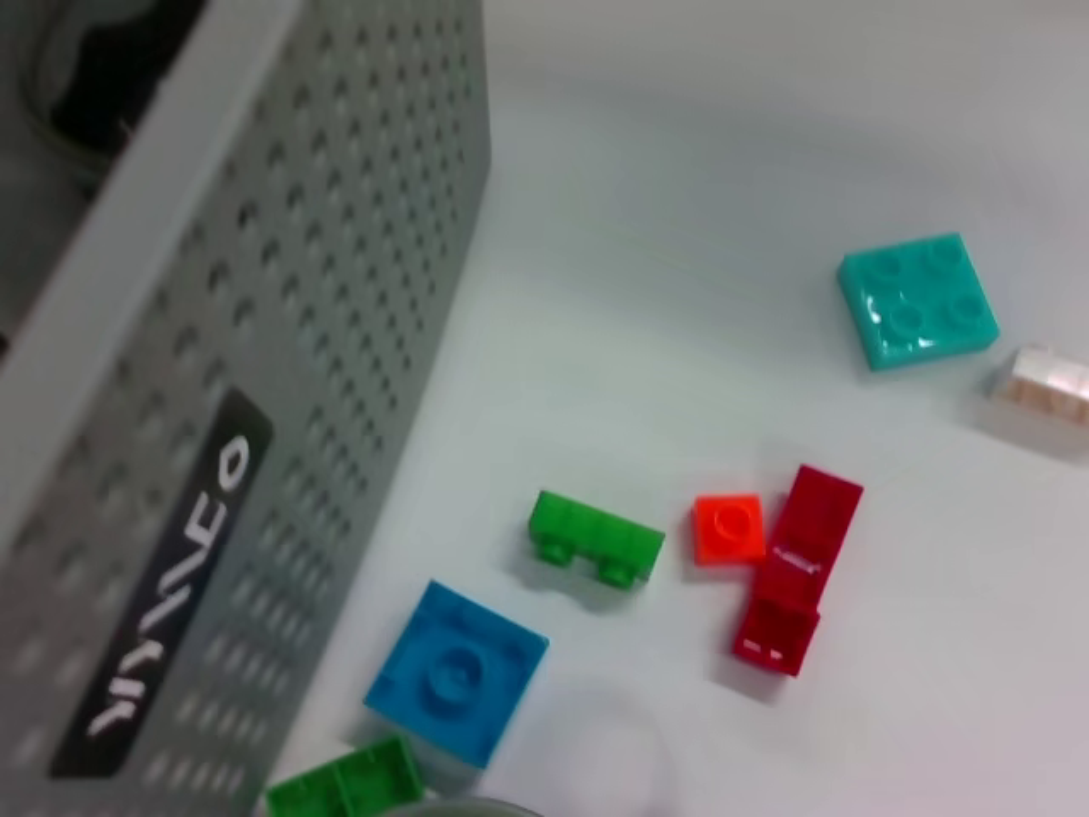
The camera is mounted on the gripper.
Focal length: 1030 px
Pulling a string tight with the blue block at (451, 681) as the anchor and the red block at (773, 637) as the far end, which way does it stretch in the image, left or right?
right
Suppose the blue block at (451, 681) gets towed away from the red block at (773, 637). Which side of the blue block at (451, 681) is at the front, right or left?
left
Does the blue block at (451, 681) need a smaller clear spot on the shelf than the red block at (773, 637) before the robot sets it down?
no
